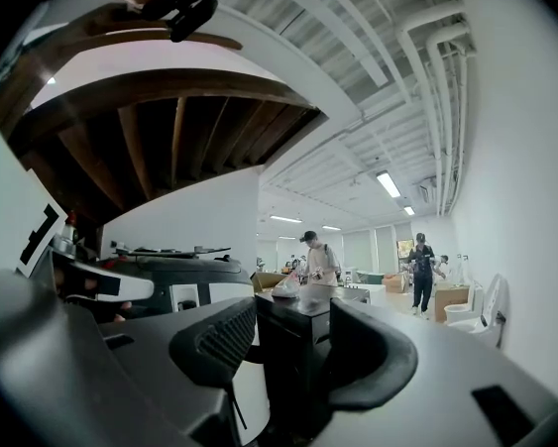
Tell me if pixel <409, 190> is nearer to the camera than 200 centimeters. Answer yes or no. no
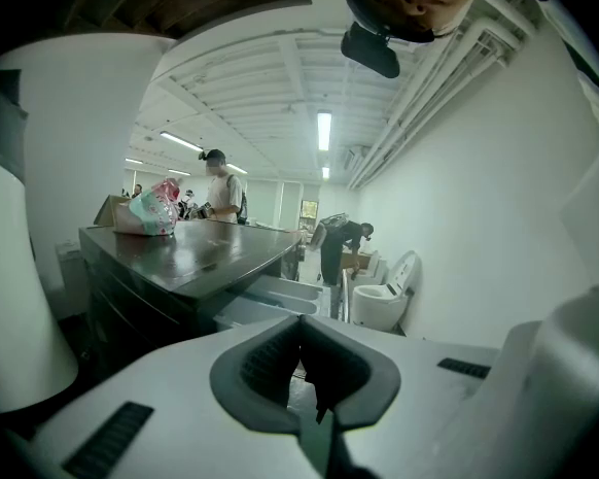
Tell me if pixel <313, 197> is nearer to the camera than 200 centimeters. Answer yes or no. no
